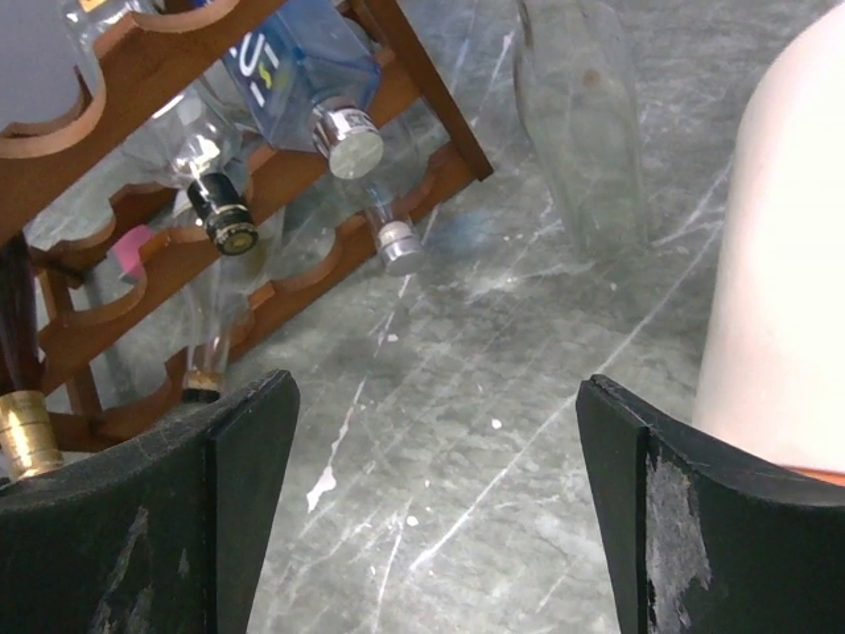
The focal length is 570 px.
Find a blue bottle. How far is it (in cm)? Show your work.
Position in the image: (303, 69)
Opposite edges: (264, 135), (370, 54)
Apparent size = sqrt((370 - 264)^2 + (135 - 54)^2) = 133 px
Physical size ≈ 7.5 cm
Depth = focal length * physical size / apparent size = 570 * 7.5 / 133 = 32.1 cm
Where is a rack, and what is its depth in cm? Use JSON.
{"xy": [155, 52], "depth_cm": 27.1}
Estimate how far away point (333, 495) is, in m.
0.448
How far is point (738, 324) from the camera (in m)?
0.201
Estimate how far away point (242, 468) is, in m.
0.111
